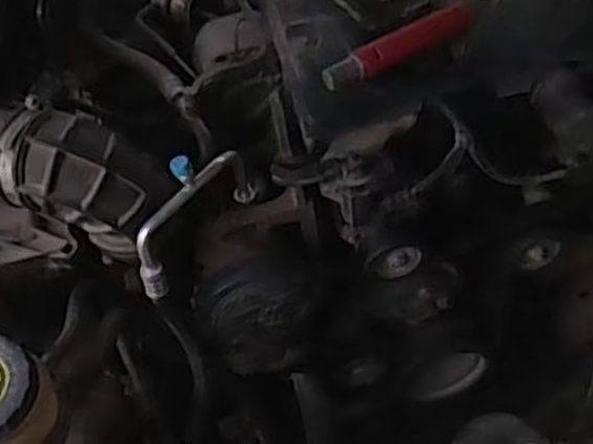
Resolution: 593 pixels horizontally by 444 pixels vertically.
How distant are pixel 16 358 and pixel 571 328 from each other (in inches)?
37.87

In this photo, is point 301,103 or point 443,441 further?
point 443,441

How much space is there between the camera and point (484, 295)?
944mm

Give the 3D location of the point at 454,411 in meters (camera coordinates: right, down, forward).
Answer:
(0.242, 0.290, 1.166)

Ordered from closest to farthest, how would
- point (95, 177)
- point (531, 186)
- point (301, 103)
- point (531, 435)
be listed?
1. point (95, 177)
2. point (301, 103)
3. point (531, 186)
4. point (531, 435)

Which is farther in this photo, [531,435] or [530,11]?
[531,435]

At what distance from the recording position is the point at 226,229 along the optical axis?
79.9cm

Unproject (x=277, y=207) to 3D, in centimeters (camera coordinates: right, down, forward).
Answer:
(-2.0, -1.5, 81.1)

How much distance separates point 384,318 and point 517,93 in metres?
0.32

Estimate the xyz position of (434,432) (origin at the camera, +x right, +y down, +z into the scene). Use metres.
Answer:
(0.210, 0.321, 1.161)

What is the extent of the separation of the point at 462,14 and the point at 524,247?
29.0 cm

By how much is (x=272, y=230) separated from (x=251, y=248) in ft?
0.13

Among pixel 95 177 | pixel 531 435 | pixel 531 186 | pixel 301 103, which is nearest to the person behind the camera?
pixel 95 177

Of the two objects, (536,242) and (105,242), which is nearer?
(105,242)

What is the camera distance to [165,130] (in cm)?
86.0

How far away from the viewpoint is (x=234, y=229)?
0.80 metres

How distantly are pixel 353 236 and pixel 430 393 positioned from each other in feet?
1.11

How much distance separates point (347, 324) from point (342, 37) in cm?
36.4

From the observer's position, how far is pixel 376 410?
3.730 feet

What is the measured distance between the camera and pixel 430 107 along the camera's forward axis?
74.8 cm

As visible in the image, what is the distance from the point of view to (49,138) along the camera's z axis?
670 millimetres

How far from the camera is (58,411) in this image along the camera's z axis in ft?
2.29

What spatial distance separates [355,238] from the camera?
32.86 inches
